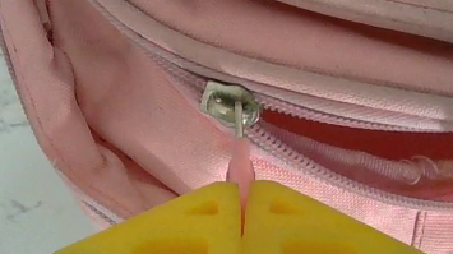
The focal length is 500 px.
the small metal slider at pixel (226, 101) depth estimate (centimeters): 11.0
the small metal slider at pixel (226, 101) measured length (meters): 0.014
